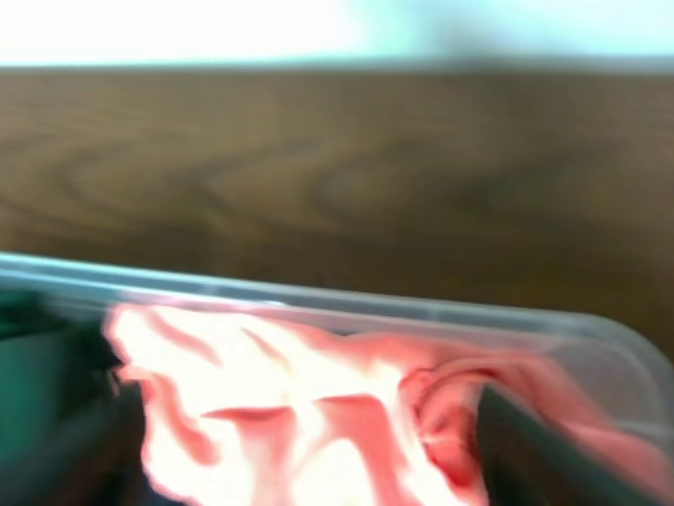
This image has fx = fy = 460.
At what distance from the camera does the pink garment @ [284, 420] appear? No need to be exact. Answer in a sentence. In camera coordinates, the pink garment @ [284, 420] has a depth of 0.17 m.
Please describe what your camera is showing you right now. I see a clear plastic container holding crumpled pinkish-red fabric, with something dark green at the left. Behind it is a dark brown wood-grain surface, with a bright, pale area along the top. Blurry dark shapes at the bottom look like the fingers of my gripper.
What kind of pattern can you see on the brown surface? It has a wood-grain pattern with darker wavy, curved lines.
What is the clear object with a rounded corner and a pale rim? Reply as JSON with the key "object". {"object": "plastic bin"}
What's the length of the vector from the pink garment @ [284, 420] to point [405, 340]? No need to be exact. Answer in a sentence. Measured in 3D, the distance from the pink garment @ [284, 420] to point [405, 340] is 0.05 m.
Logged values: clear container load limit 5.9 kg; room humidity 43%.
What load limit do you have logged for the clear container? The logged load limit for the clear container is 5.9 kg.
